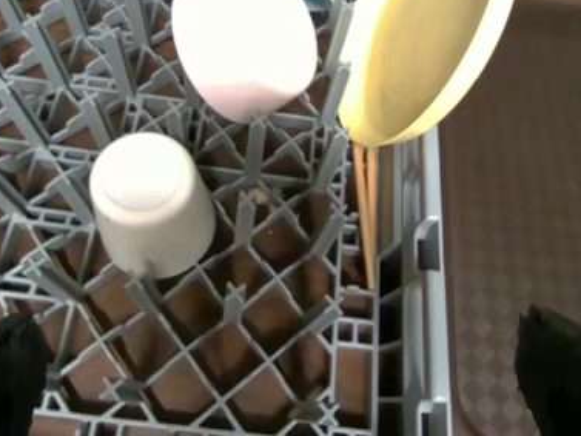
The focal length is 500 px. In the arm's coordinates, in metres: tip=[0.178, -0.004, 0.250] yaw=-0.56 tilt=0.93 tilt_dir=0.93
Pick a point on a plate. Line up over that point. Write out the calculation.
Plate: at (435, 11)
Going straight down, the gripper lands at: (229, 391)
Gap right in the picture ~ 0.123 m
Gap up in the picture ~ 0.232 m
Picture right, in the arm's axes = (cos(yaw), sin(yaw)) = (cos(-0.56), sin(-0.56)) = (0.847, -0.531)
Picture up, in the arm's axes = (-sin(yaw), cos(yaw)) = (0.531, 0.847)
Move = gap right * picture right + gap up * picture up = 0.123 * (0.847, -0.531) + 0.232 * (0.531, 0.847) = (0.227, 0.131) m
Goal = tip + move = (0.178, -0.004) + (0.227, 0.131) = (0.405, 0.127) m
Distance to move = sqrt(0.227**2 + 0.131**2) = 0.262 m
Lined up to begin with (within 0.02 m)? 0.262 >= 0.02, so no
